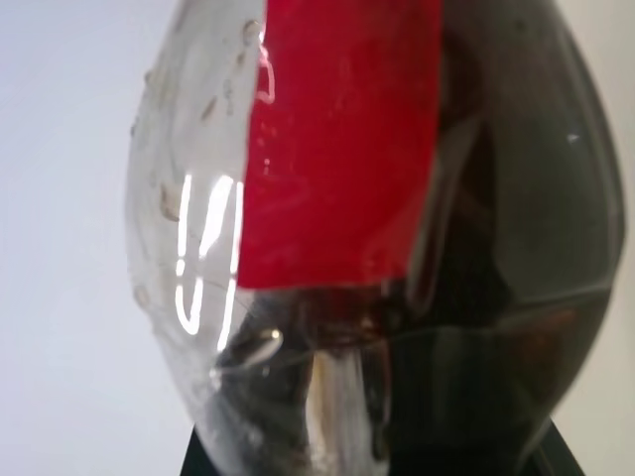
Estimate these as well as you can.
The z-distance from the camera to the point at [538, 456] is 2.5 inches.
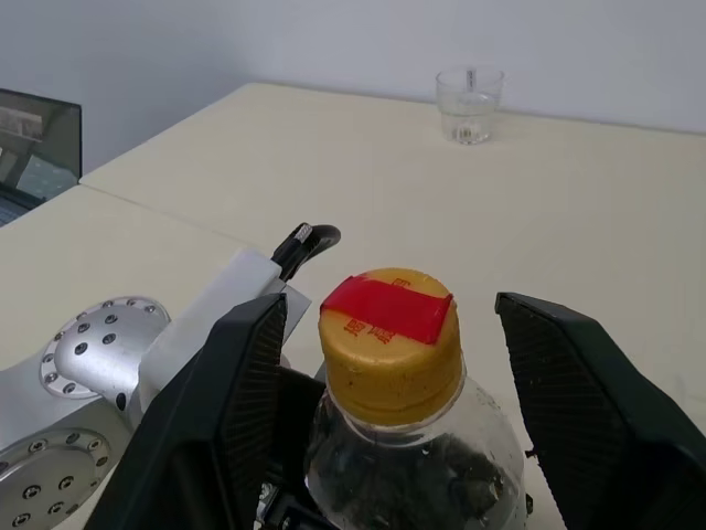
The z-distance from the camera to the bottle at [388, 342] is 3.1 inches.
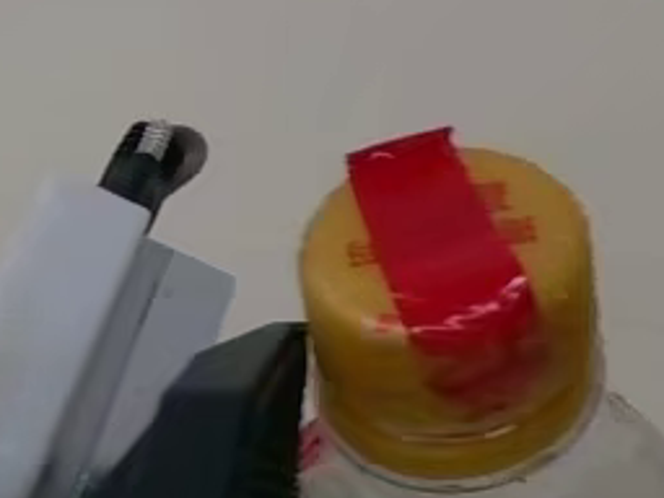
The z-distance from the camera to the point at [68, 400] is 5.0 inches.
